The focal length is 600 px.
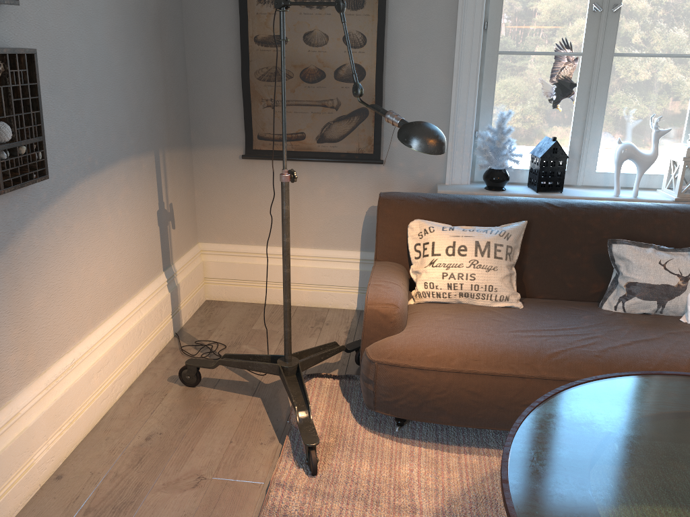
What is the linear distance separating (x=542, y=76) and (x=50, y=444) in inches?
110

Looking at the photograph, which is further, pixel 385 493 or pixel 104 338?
pixel 104 338

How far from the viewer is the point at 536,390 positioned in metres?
2.13

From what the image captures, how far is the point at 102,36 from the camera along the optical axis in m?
2.39

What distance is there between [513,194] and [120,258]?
1.93m

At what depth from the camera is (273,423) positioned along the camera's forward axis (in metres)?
2.45

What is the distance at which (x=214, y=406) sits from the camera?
2562 millimetres

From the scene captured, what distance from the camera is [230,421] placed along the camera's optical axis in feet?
8.09

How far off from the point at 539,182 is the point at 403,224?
2.72ft

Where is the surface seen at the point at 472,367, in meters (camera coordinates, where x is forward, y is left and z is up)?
(2.17, -0.46, -0.41)

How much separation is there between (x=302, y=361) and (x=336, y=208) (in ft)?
3.72

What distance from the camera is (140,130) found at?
9.06ft

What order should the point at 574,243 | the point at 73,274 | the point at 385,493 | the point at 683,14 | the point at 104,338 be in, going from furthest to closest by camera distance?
the point at 683,14
the point at 574,243
the point at 104,338
the point at 73,274
the point at 385,493

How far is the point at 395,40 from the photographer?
3.08 m

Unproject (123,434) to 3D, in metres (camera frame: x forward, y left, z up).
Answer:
(2.37, 0.88, -0.71)

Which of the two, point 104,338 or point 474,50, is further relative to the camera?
point 474,50

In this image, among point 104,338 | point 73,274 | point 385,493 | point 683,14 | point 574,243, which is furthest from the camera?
point 683,14

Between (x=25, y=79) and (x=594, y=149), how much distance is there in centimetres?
266

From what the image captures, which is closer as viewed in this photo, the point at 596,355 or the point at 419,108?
the point at 596,355

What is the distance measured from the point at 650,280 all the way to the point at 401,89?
1.54 meters

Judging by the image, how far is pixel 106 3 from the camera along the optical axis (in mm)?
2405

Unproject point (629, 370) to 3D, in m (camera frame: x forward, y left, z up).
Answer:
(2.12, -1.01, -0.41)

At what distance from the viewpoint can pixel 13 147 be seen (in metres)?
1.83
